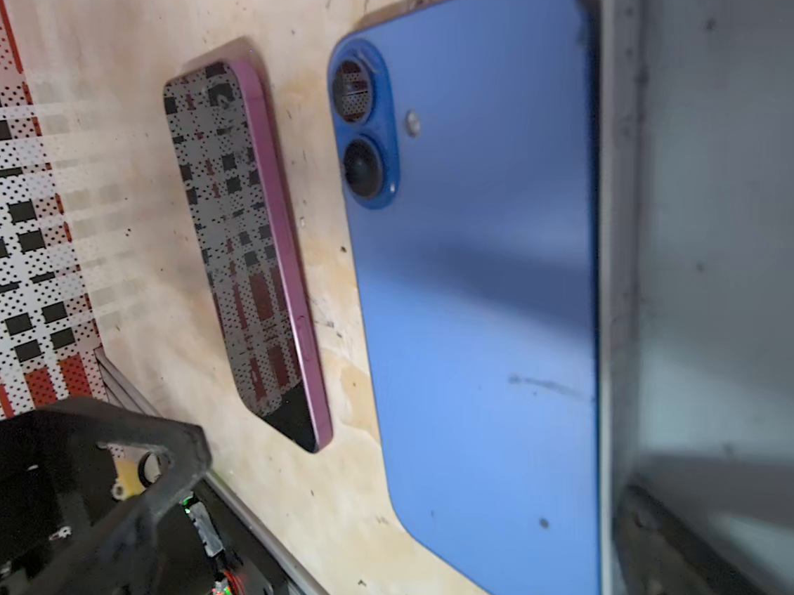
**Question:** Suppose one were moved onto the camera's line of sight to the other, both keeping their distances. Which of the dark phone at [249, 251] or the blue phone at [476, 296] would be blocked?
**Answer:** the dark phone

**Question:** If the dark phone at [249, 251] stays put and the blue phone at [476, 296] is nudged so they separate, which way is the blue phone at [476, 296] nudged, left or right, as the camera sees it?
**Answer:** right

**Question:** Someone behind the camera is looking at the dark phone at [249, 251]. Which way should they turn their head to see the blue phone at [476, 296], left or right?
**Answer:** right

